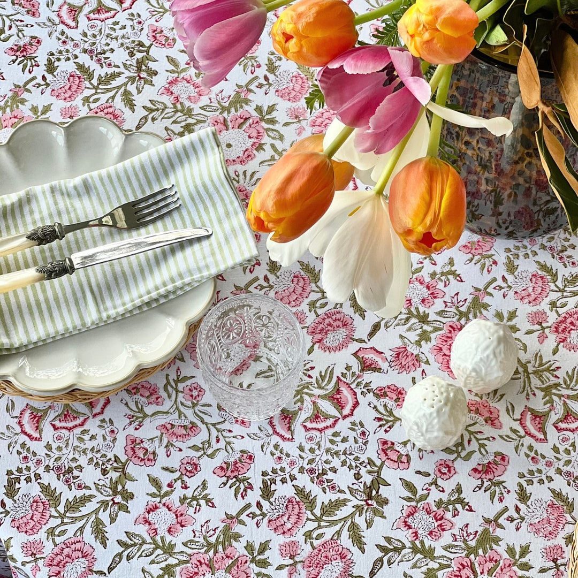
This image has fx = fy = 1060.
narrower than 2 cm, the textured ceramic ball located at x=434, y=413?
no

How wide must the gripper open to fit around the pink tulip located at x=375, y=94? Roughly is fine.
The width across the pink tulip located at x=375, y=94 works out to 6 cm.

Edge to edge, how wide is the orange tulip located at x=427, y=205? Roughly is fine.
For the orange tulip located at x=427, y=205, the width is 4 cm.

